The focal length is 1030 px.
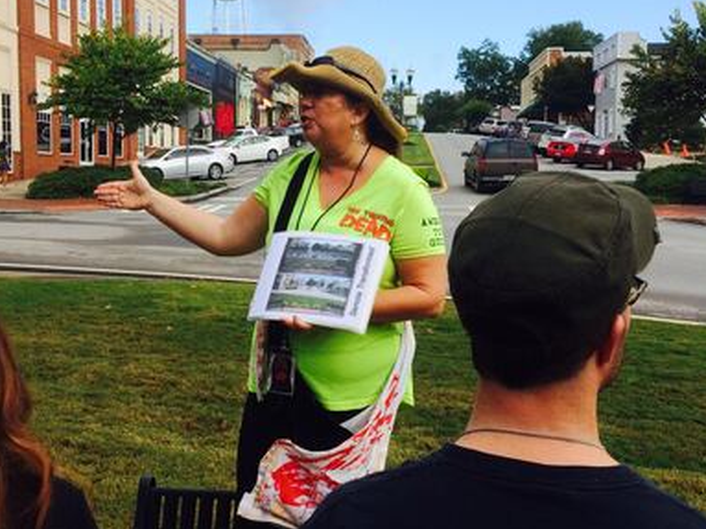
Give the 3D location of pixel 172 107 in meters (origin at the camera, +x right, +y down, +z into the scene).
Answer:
(-5.74, -4.97, 32.59)

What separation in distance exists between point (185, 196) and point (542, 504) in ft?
98.3

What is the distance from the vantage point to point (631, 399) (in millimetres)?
7172

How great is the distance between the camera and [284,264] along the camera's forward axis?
3045mm

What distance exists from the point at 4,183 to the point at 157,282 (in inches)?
938

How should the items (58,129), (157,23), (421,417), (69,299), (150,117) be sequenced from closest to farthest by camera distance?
1. (421,417)
2. (69,299)
3. (150,117)
4. (58,129)
5. (157,23)

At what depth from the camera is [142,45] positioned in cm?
3204

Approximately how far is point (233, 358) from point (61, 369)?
50.9 inches

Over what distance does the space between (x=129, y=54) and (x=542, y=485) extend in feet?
105

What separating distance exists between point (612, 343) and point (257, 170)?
46.3 m

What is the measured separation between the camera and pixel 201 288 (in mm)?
11482

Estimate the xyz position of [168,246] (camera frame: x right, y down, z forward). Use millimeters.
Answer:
(-3075, -308, 17155)

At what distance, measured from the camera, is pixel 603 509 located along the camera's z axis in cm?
129

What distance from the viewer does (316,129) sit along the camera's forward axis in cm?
320

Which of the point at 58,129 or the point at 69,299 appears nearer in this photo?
the point at 69,299

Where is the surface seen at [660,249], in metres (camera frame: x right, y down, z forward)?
(5.55, -0.27, 18.71)

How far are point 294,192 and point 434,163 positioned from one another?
45.6 metres

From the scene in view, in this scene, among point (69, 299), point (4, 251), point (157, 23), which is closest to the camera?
point (69, 299)

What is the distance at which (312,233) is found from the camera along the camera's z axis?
3050 millimetres

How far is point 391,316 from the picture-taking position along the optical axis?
307 cm

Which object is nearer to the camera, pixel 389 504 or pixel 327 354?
pixel 389 504

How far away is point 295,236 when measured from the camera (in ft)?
10.0

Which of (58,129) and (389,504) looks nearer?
(389,504)
